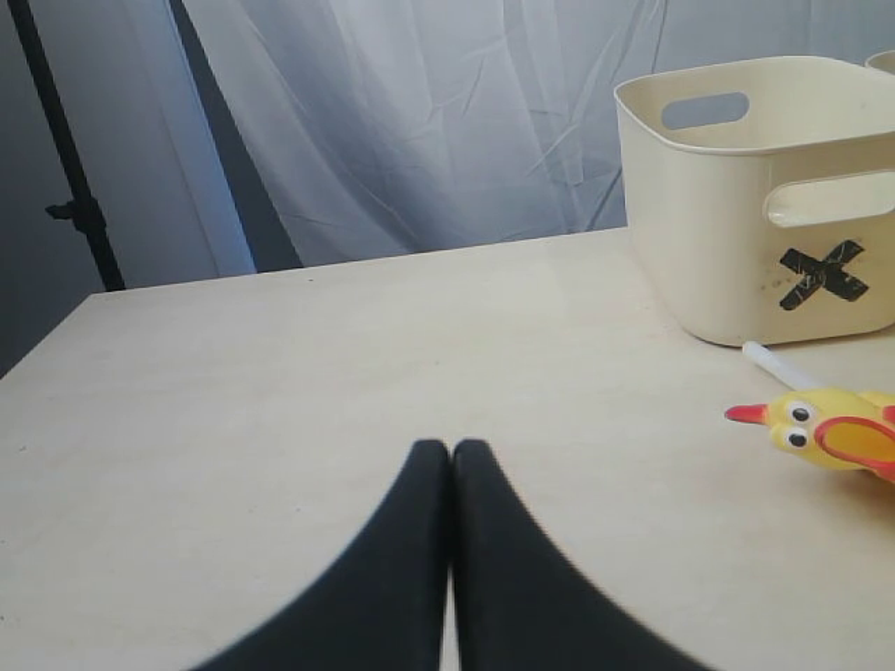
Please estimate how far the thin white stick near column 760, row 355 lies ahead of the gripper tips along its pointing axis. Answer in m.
Approx. 0.31m.

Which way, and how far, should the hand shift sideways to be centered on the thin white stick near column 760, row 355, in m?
Probably 0.20m right.

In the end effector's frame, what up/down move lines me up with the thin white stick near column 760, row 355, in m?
You'd move 0.12m down.

